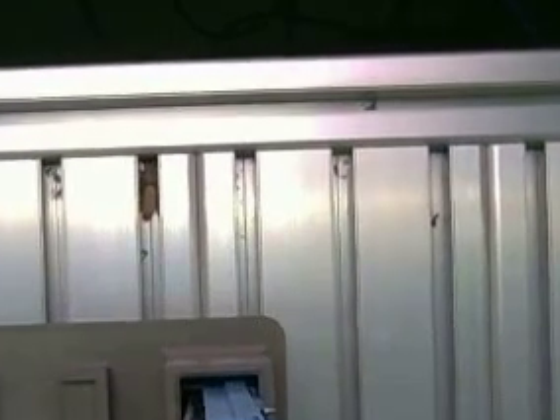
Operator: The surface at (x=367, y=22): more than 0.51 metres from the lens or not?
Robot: yep
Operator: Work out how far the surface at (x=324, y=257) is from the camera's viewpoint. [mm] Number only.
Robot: 328
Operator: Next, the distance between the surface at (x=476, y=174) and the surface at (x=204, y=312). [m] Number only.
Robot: 0.126
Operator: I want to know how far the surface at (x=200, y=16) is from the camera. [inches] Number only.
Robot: 45.4
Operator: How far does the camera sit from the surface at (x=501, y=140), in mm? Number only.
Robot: 341
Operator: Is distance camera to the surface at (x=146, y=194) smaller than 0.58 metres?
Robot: yep
